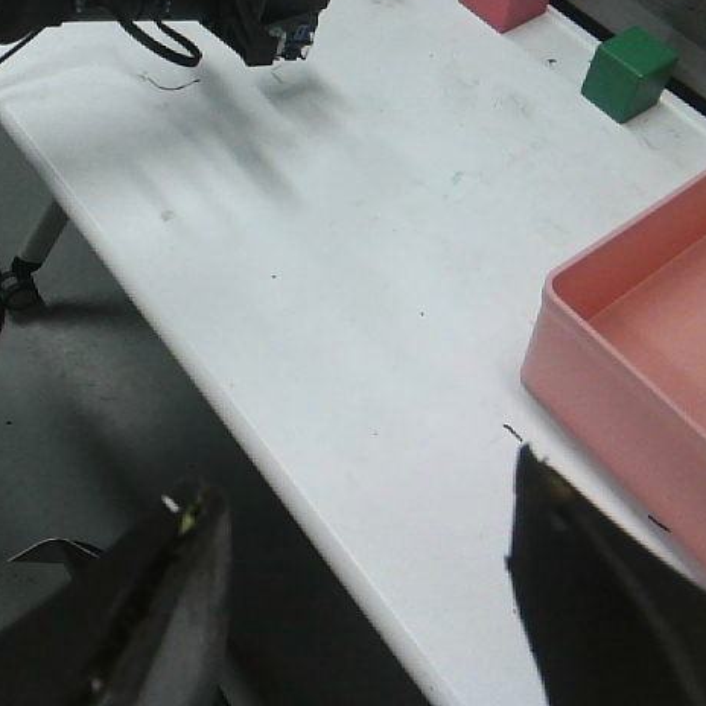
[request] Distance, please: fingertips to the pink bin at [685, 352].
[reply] about 44.3 centimeters
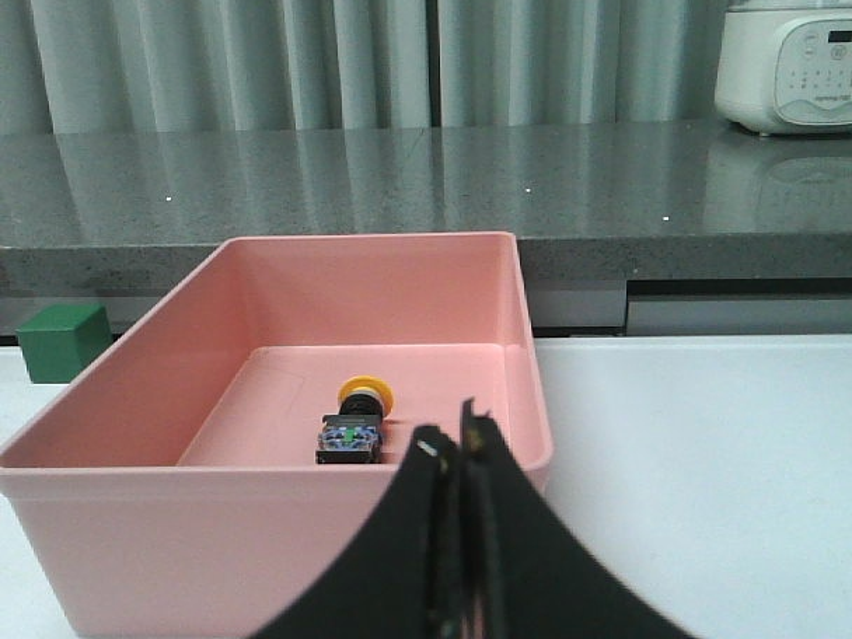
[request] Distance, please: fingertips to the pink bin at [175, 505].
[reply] about 21.6 centimeters
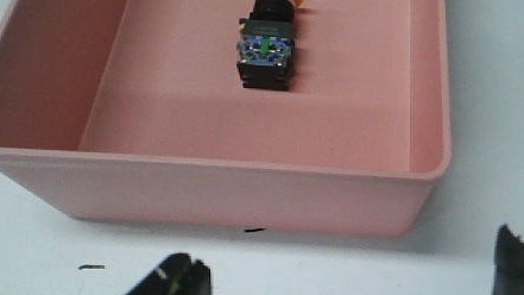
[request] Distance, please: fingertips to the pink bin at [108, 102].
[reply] about 32.8 centimeters
